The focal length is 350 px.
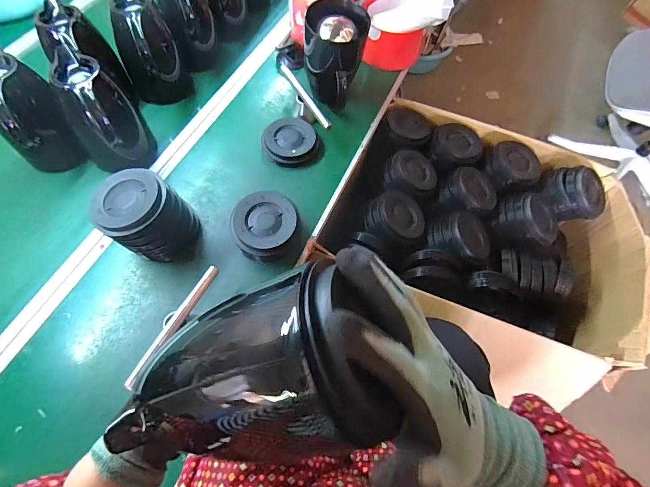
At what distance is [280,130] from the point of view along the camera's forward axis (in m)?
0.753

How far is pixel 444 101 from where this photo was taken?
6.453 ft

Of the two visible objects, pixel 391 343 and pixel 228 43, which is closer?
pixel 391 343

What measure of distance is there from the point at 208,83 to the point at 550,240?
2.937ft

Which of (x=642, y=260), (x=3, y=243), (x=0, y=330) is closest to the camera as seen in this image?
(x=0, y=330)

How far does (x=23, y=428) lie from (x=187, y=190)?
0.449 meters

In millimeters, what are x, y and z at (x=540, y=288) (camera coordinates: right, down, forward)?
(451, 92, 758)

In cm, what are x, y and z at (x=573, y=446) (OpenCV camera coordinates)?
(17.0, 13.9, 25.3)

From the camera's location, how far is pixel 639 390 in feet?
4.467

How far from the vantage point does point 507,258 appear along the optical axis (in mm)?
783

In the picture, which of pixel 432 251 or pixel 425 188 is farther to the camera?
pixel 425 188

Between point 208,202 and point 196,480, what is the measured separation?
1.501 ft

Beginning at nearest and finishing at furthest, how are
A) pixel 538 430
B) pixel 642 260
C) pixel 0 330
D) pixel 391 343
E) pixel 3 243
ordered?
pixel 391 343 → pixel 538 430 → pixel 0 330 → pixel 3 243 → pixel 642 260

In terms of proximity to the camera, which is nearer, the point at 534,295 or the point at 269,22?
the point at 534,295

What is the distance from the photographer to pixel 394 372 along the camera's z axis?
0.661 ft

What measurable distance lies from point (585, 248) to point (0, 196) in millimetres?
1336

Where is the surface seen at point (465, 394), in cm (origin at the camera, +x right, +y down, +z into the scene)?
(9.3, 10.0, 24.2)

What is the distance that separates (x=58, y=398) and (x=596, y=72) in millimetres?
2835

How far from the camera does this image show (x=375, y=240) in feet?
2.457

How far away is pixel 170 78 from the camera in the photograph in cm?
76.7

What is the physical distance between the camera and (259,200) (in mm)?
623

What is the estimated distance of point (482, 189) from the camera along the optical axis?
818 mm

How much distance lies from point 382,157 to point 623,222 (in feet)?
1.810
